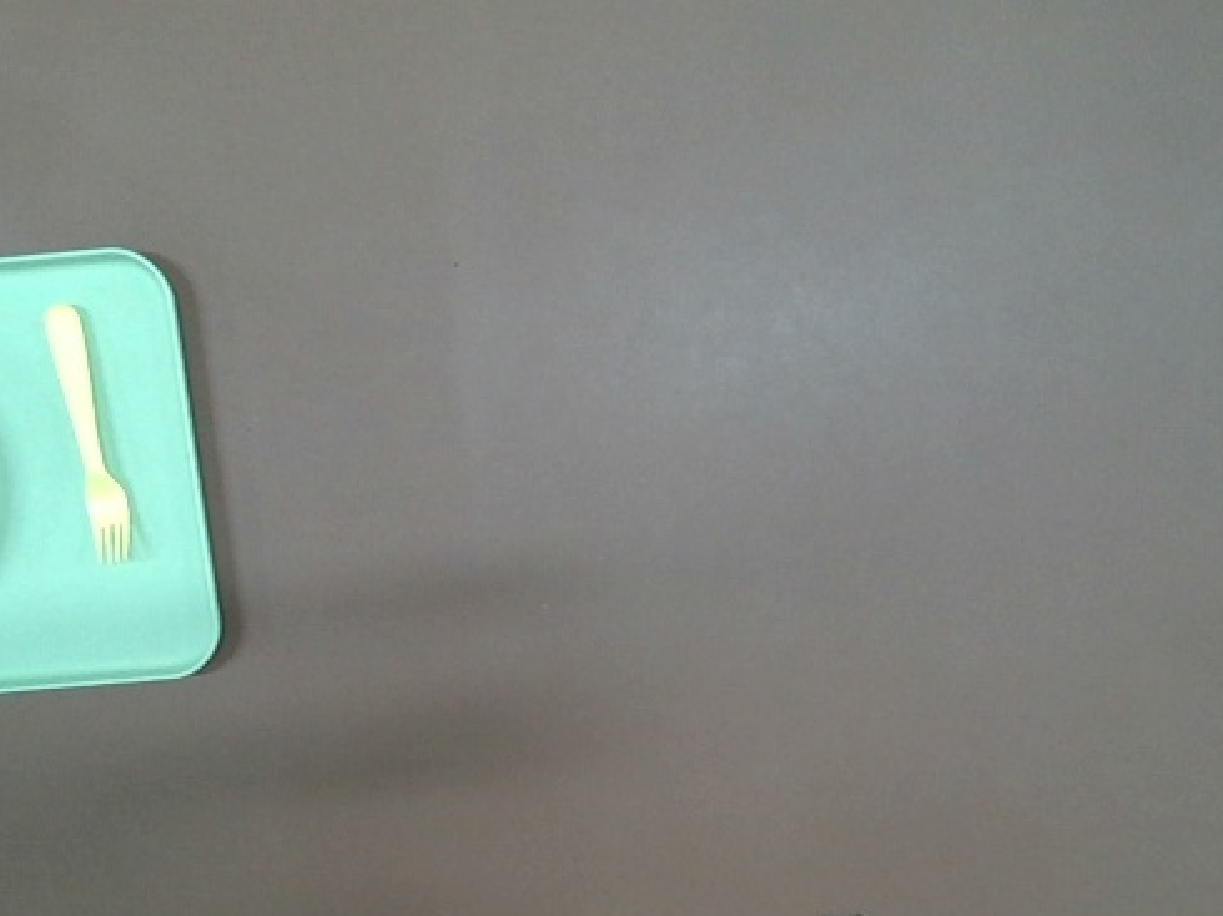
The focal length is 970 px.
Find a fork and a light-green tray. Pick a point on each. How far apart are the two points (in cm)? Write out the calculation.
Fork: at (63, 328), depth ≈ 58.4 cm
Light-green tray: at (21, 615), depth ≈ 61.2 cm
Difference in the image plane ≈ 18.1 cm
Depth difference = 61.2 - 58.4 = 2.8 cm
Straight-line distance = √(difference in the image plane² + depth difference²) = √(18.1² + 2.8²) = 18.3 cm
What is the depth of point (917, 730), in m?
0.62
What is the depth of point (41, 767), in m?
0.63
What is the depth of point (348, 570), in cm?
60.8
